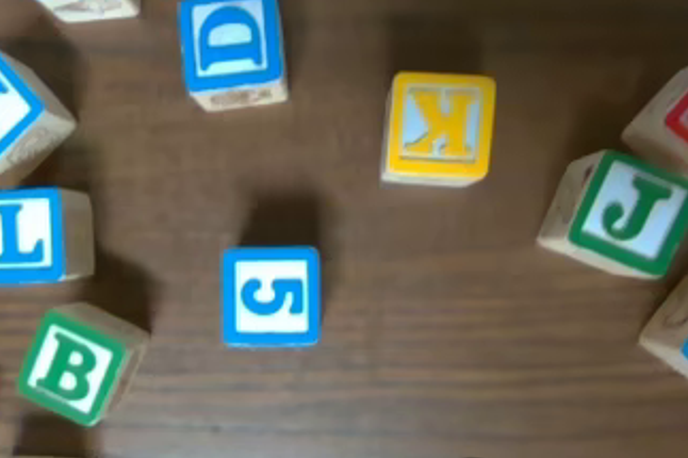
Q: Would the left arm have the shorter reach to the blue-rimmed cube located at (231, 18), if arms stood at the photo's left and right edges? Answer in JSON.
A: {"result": "yes"}
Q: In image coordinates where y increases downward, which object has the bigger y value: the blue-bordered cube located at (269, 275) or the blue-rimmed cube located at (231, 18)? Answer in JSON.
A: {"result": "the blue-bordered cube"}
